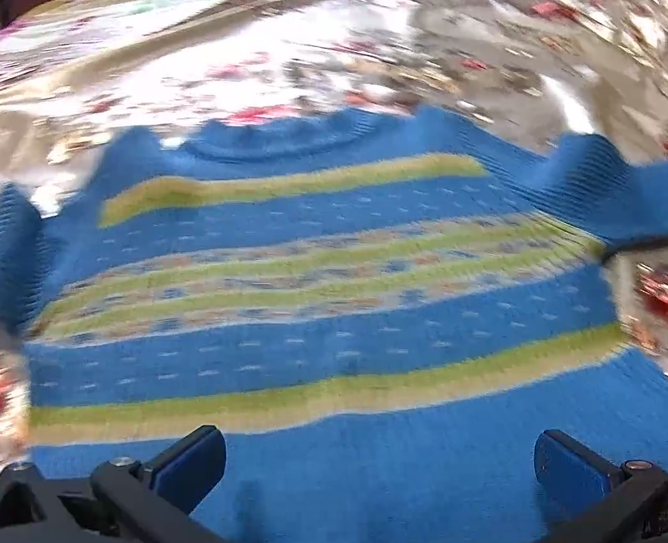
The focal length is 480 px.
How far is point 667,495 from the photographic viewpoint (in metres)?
0.070

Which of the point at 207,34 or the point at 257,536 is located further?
the point at 207,34

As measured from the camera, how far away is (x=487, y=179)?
1.006ft

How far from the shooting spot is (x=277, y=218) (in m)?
0.286

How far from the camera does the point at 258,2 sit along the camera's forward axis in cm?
68.9

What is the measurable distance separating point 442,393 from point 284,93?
1.089 ft

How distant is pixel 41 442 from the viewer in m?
0.187

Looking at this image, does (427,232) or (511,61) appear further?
(511,61)

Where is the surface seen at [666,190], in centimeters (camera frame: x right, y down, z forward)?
(24.3, -6.7, 28.5)

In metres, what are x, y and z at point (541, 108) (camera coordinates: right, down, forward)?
(0.190, -0.158, 0.397)

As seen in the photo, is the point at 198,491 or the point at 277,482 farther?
the point at 277,482

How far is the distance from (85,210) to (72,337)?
0.111 metres

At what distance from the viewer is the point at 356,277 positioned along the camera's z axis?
25.2cm

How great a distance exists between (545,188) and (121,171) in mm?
287

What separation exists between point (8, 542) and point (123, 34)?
85.4 cm

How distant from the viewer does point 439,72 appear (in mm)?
459

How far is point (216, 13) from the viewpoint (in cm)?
68.2
